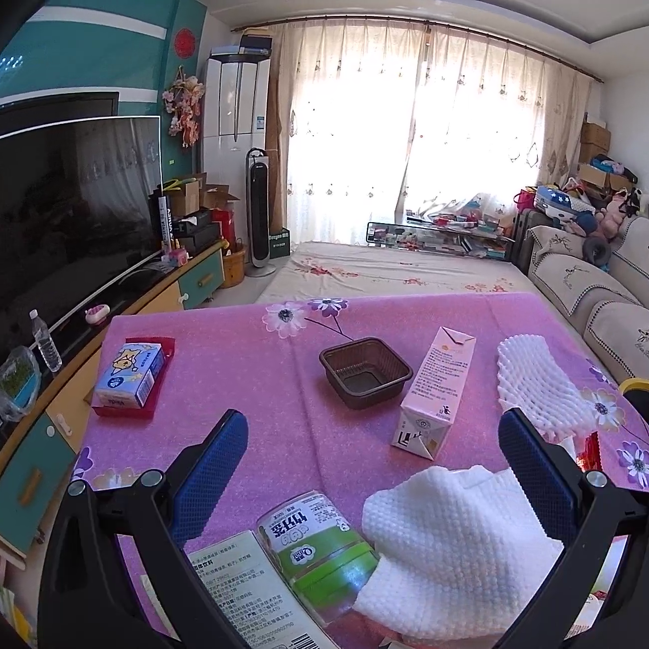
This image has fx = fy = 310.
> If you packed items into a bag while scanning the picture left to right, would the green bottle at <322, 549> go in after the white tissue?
no
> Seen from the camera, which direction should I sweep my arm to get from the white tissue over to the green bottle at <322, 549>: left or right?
left
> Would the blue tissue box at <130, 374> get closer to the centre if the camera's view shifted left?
yes
